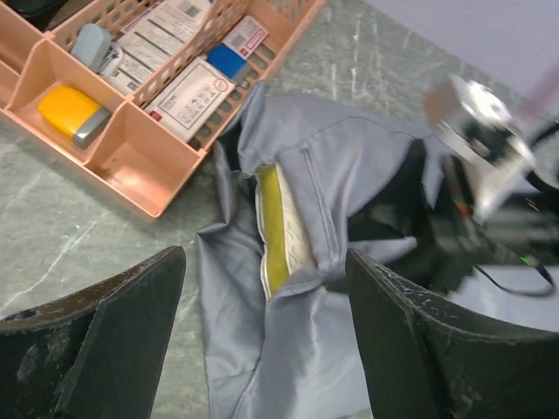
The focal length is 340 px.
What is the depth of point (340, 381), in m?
0.347
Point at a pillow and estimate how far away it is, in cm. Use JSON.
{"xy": [288, 252], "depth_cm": 34.0}
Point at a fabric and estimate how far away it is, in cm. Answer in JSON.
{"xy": [257, 340], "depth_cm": 39.2}
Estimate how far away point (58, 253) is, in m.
0.330
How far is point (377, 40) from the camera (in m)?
0.609
